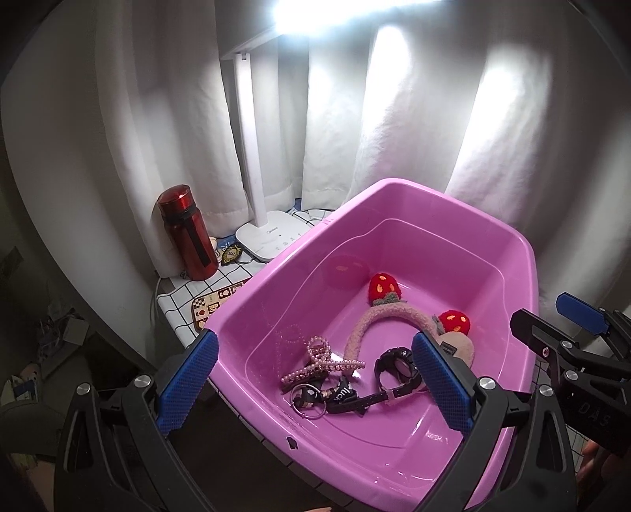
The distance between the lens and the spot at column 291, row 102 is 45.2cm.
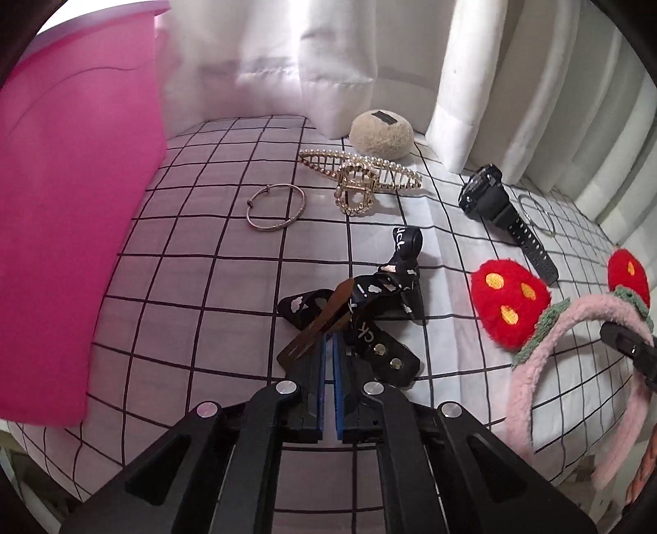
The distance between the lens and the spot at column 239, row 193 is 20.3cm.
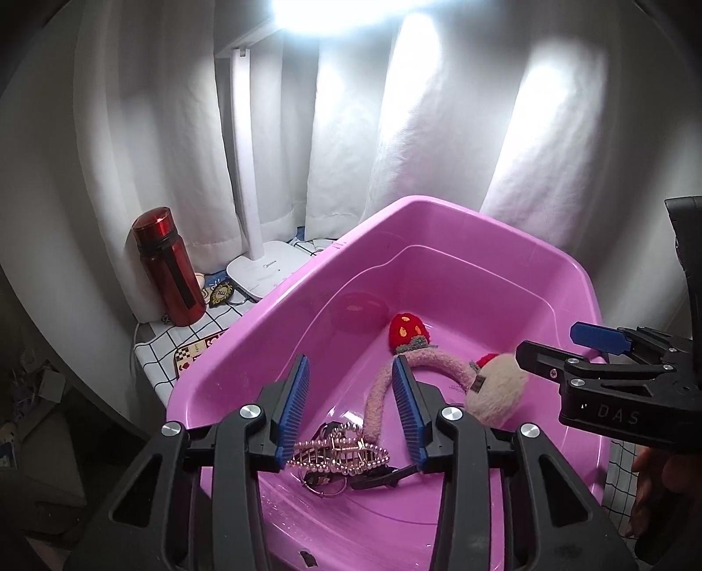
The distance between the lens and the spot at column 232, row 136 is 32.6cm.
